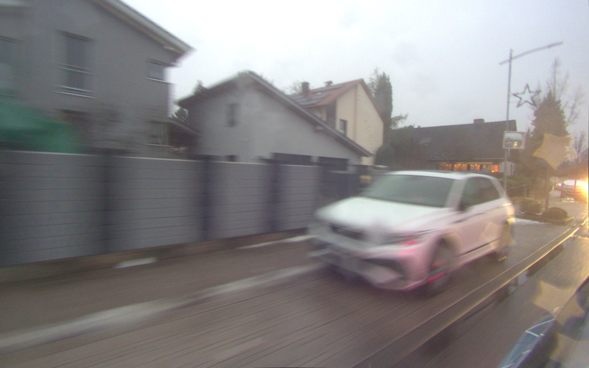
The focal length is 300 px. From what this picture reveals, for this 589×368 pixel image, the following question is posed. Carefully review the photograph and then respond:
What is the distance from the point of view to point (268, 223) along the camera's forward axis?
6171 millimetres

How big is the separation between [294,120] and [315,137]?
1602mm

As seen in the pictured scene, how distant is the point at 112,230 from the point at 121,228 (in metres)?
0.12

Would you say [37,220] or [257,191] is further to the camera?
[257,191]

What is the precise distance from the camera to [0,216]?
3.60 metres

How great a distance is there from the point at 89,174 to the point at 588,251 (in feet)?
32.2

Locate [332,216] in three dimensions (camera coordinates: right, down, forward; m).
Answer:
(0.61, 0.50, 4.47)

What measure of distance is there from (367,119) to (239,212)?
83.3 feet

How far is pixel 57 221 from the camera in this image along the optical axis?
3.98 metres

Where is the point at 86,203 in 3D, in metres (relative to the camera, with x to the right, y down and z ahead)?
(-2.81, 0.31, 4.18)

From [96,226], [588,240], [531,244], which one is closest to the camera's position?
[96,226]

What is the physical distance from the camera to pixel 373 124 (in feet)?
97.9

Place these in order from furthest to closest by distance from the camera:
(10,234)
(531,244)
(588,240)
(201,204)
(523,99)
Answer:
(523,99) → (588,240) → (531,244) → (201,204) → (10,234)

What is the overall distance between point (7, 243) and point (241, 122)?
1097cm

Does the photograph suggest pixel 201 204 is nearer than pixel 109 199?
No

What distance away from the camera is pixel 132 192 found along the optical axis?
4.57 meters

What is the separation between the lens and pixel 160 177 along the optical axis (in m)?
4.84

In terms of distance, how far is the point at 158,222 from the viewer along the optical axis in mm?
4809

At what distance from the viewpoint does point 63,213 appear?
13.2 feet

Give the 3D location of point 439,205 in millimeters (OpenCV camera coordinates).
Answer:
(2090, 336, 4269)

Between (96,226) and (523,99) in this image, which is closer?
(96,226)

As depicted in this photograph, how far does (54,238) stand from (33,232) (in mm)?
222

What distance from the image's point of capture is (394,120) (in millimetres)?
36169
